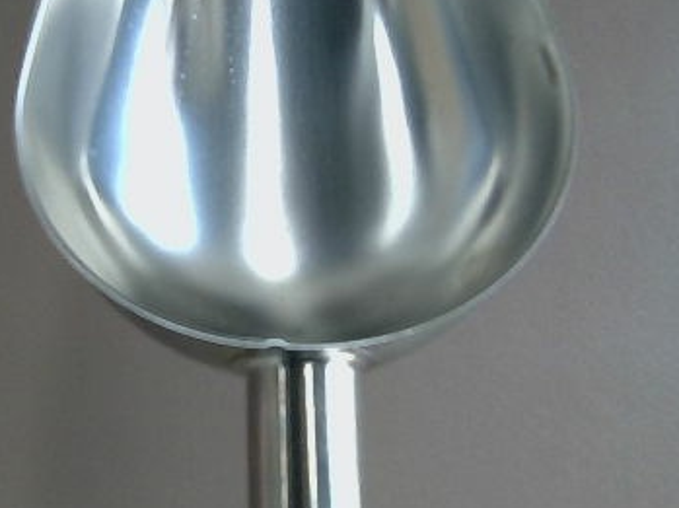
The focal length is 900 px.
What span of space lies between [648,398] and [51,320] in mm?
222

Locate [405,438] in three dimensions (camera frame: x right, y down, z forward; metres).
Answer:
(0.024, 0.068, 0.331)

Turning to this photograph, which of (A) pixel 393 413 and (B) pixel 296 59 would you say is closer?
(B) pixel 296 59

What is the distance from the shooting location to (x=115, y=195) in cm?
14.0

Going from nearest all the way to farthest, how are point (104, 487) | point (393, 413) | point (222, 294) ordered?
point (222, 294), point (104, 487), point (393, 413)

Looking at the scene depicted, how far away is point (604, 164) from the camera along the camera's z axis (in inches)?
13.76

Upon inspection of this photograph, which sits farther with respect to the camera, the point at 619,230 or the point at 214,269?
the point at 619,230

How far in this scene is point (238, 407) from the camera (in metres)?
0.320

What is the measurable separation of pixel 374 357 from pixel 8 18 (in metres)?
0.240

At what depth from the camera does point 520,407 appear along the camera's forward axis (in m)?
0.340

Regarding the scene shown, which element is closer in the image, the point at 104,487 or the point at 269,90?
the point at 269,90

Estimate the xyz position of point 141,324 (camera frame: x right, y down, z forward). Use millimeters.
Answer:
(-28, 10, 125)

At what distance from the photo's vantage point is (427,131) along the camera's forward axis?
0.501 ft

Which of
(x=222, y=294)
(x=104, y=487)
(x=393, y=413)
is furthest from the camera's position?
(x=393, y=413)

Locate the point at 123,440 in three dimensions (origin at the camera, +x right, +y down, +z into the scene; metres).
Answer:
(-0.077, 0.066, 0.311)

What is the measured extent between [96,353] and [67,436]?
3.1 cm

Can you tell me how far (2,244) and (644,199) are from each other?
236mm

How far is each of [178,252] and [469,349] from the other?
215 mm

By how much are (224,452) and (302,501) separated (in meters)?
0.218

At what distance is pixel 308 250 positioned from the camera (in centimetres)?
14.1

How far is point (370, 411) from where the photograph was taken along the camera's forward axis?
0.329 meters

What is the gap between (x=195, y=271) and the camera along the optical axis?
0.137 m

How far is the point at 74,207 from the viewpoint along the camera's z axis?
13.6 cm
